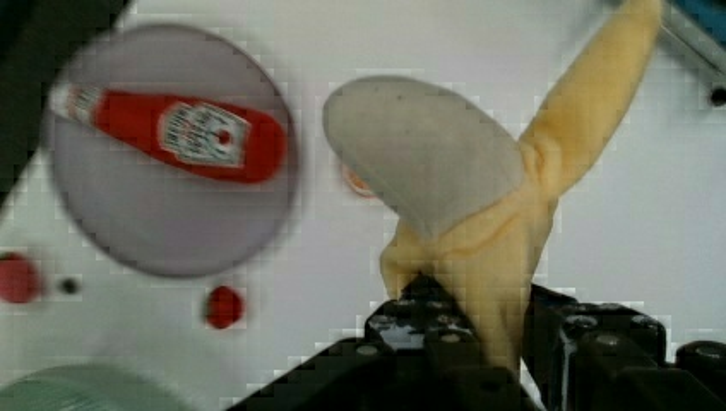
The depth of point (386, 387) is 10.6 centimetres.
